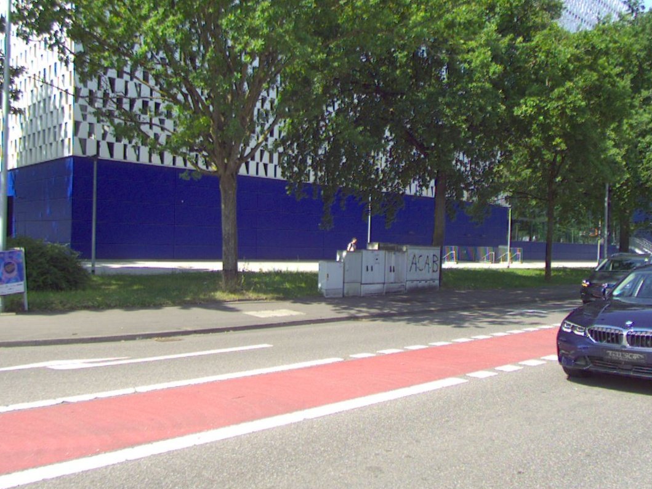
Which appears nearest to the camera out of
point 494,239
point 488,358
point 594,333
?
point 594,333

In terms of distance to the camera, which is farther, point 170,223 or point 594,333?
point 170,223

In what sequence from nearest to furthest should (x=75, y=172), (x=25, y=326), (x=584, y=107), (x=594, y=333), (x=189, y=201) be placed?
1. (x=594, y=333)
2. (x=25, y=326)
3. (x=584, y=107)
4. (x=75, y=172)
5. (x=189, y=201)

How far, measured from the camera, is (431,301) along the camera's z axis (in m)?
19.0

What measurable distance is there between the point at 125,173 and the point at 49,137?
4193 mm

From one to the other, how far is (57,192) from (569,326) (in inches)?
1040

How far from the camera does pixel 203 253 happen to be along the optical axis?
3297 cm

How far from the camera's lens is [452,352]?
32.2 ft

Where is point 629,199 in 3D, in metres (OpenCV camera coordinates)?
(17.58, -2.54, 38.06)

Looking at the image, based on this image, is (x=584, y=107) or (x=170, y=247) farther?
(x=170, y=247)

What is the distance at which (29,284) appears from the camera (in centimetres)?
1478

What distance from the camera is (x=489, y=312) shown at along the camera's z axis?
56.1 ft

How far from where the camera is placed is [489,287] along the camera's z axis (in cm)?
2500

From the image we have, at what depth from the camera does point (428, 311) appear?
17.2 m

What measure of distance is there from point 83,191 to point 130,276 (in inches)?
377

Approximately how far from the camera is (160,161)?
3080cm

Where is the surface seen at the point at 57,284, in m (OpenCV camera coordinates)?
(-7.11, 1.02, 15.50)

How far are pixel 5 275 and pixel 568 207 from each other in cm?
3228

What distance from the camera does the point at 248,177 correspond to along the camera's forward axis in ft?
115

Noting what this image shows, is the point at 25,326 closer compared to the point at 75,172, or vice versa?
the point at 25,326

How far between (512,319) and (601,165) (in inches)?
547

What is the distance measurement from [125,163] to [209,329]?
20.0 m

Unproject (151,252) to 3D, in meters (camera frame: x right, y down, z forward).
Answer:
(-8.98, 0.40, 30.64)
